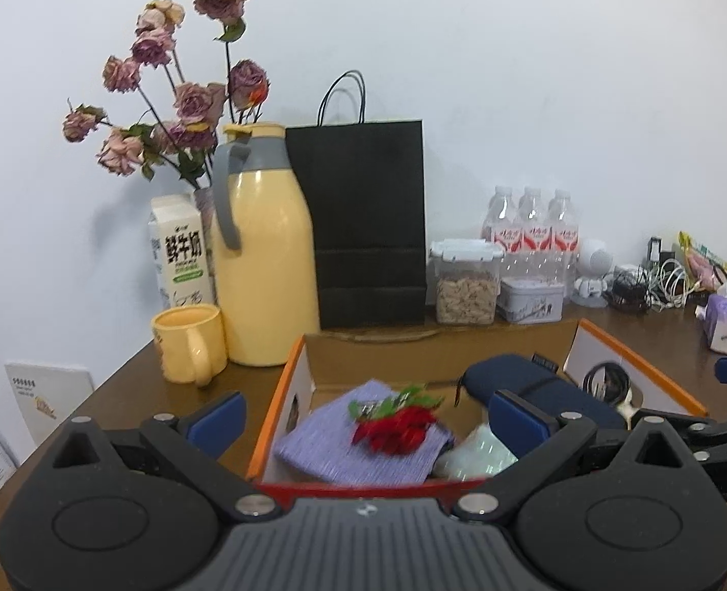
Is the dark blue pouch at pixel (x=534, y=381) at a shallower depth than the snack jar at pixel (x=465, y=280)? Write 1 for yes and 0 for no. 1
Estimate how far from the lens the wall stand dried roses at pixel (x=176, y=97) is. Answer in m. Leave out the unit. 0.428
Estimate the camera's range to the yellow mug at pixel (x=190, y=340). Answer in m. Leave out the unit. 0.403
Compute the depth of the milk carton at pixel (x=178, y=254) in camera coordinates. Answer in m. Leave out the unit. 0.528
I'd like the distance from the camera to the black paper bag at pixel (x=366, y=219). Answer in m. Leave out the unit. 0.583
How far is the spot at (x=182, y=569) from me, looking through this camera (m)? Leave out the unit. 0.039
What is the depth separation between the red artificial flower at pixel (x=396, y=428) and the spot at (x=294, y=321), the farther of the two (m)? Leave out the unit. 0.270
